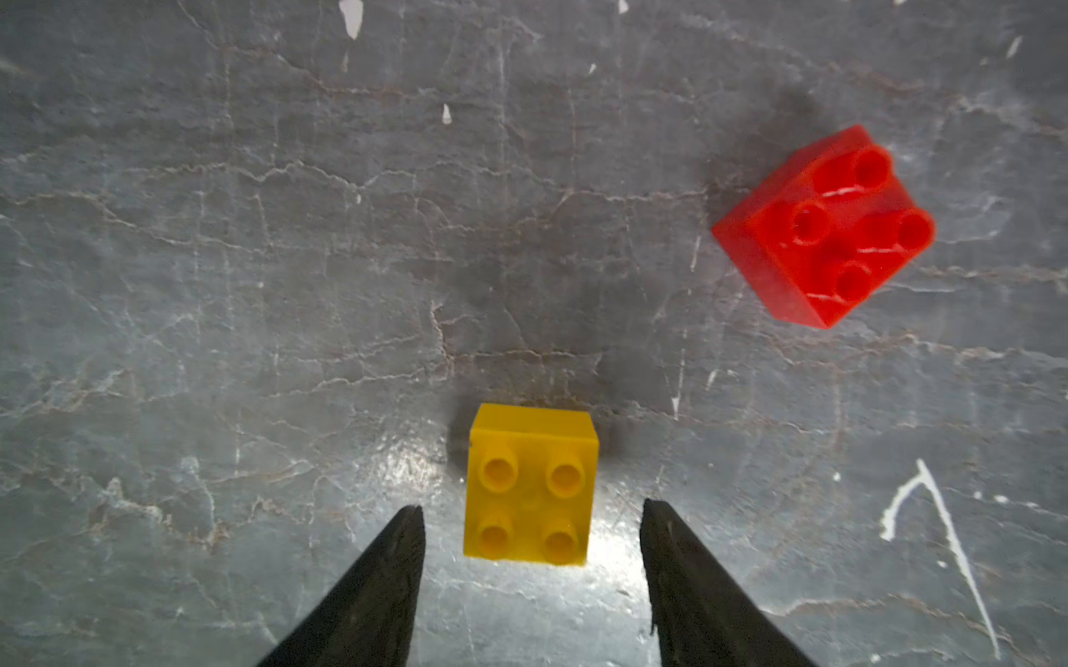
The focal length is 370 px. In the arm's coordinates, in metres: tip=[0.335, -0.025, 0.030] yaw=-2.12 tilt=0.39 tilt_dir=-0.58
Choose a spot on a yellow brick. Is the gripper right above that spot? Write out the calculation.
Yellow brick: at (532, 466)
Spot straight below the gripper: (533, 530)
Gap right in the image ~ -0.001 m
Gap up in the image ~ 0.017 m
Image right, in the arm's axes = (cos(yaw), sin(yaw)) = (cos(-2.12), sin(-2.12)) = (-0.522, -0.853)
Image up, in the arm's axes = (-sin(yaw), cos(yaw)) = (0.853, -0.522)
Move = gap right * image right + gap up * image up = -0.001 * (-0.522, -0.853) + 0.017 * (0.853, -0.522) = (0.015, -0.008) m
Target = tip + move = (0.335, -0.025) + (0.015, -0.008) = (0.350, -0.033) m
Length of the move = sqrt(0.015**2 + (-0.008)**2) = 0.017 m
Lined up (within 0.02 m)? 0.017 < 0.02, so yes
